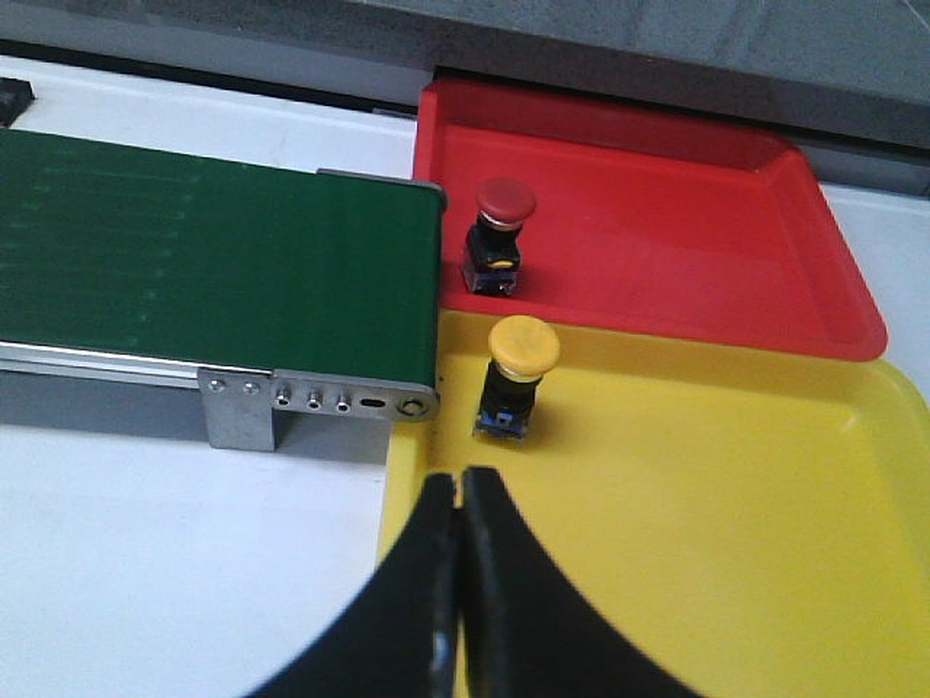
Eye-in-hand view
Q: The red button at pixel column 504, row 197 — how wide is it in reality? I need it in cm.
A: ~3.6 centimetres
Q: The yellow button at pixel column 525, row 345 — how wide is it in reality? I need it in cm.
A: ~3.7 centimetres
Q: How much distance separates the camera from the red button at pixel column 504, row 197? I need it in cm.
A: ~43.5 centimetres
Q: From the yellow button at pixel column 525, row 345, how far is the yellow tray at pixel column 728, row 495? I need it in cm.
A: ~15.7 centimetres
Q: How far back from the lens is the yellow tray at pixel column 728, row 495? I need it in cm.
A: ~41.3 centimetres
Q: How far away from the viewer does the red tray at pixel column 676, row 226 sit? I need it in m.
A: ~0.566 metres
